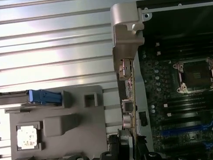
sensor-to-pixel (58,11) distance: 44.1 centimeters.
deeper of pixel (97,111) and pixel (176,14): Pixel (97,111).
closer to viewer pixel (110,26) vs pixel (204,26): Pixel (204,26).
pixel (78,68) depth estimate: 41.8 centimeters.
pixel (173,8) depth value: 24.8 centimeters.
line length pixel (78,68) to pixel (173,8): 24.7 centimeters.
